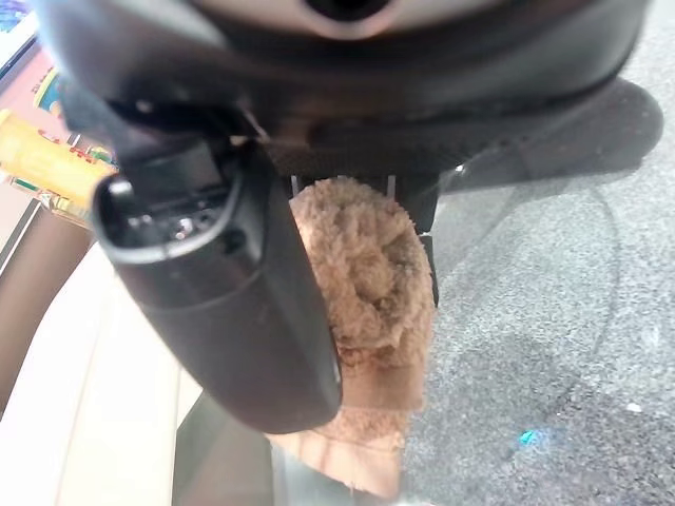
What's the range from the camera to the surface at (366, 485)?
(A) 3 inches
(B) 5 inches
(B)
Camera-to-surface at (551, 50) range?
(A) 1 inch
(B) 2 inches
(B)
Tell me how far into the scene the surface at (338, 368) sits, measured from the camera.
(A) 8 inches
(B) 1 inch
(C) 4 inches
(D) 2 inches
(C)
What's the camera depth reading for the surface at (334, 449)?
(A) 5 inches
(B) 3 inches
(A)
Which is at a greater distance from the camera, the surface at (347, 31) or the surface at (317, 323)?
(A) the surface at (317, 323)
(B) the surface at (347, 31)
(A)
Find the distance between the surface at (302, 198) and the camera.
(A) 5 inches
(B) 4 inches
(B)
